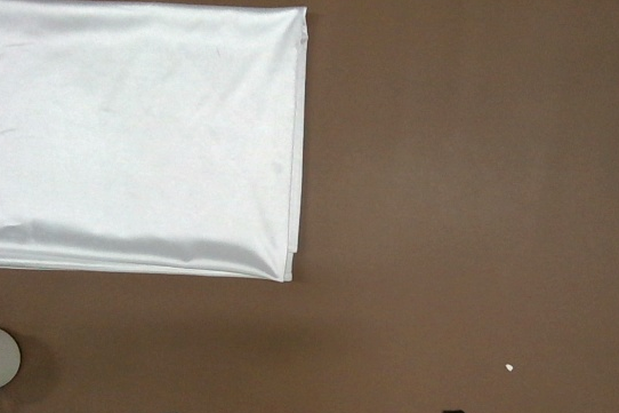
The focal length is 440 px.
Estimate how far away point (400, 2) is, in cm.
56.2
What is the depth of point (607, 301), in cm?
58.1
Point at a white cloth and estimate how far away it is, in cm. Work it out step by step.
Location: (139, 126)
Edges: (130, 271), (141, 4)
Size in the image = √((141 - 130)² + (271 - 4)²) = 267 px
Real size ≈ 34.9 cm
Depth = focal length · real size / size in the image = 440 · 34.9 / 267 = 57.5 cm
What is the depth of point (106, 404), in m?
0.610
